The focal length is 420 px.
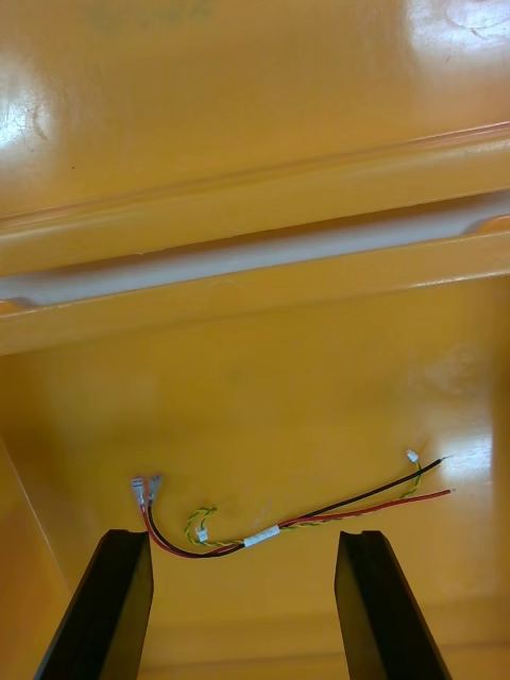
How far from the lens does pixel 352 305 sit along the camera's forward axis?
0.203m

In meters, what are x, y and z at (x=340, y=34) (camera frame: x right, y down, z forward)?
(0.038, -0.122, 0.165)

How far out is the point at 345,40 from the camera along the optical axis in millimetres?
166

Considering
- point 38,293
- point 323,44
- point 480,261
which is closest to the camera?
point 480,261

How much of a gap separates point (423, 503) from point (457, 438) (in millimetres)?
46

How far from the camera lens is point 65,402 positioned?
0.226 metres

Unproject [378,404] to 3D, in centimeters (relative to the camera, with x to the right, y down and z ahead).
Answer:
(7.0, 3.4, 22.1)

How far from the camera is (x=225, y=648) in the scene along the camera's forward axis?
29.1cm

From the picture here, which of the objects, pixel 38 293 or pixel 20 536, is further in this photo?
pixel 20 536

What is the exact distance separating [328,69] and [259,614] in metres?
0.314

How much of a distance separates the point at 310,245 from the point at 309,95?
6.2 cm

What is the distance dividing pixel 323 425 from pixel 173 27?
0.640ft

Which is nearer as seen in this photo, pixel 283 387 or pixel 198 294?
pixel 198 294

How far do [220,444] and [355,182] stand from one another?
156 millimetres

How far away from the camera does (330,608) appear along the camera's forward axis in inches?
10.76

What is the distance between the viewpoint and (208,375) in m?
0.218

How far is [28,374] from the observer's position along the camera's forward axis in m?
0.221

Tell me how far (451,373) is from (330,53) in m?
0.157

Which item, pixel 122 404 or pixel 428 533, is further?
pixel 428 533

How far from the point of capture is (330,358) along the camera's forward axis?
8.38 inches

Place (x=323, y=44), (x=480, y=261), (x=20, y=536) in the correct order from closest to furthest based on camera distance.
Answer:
(x=480, y=261)
(x=323, y=44)
(x=20, y=536)

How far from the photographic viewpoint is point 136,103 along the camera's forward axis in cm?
17.6

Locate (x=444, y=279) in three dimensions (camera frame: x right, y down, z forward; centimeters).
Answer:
(6.4, -1.9, 13.4)
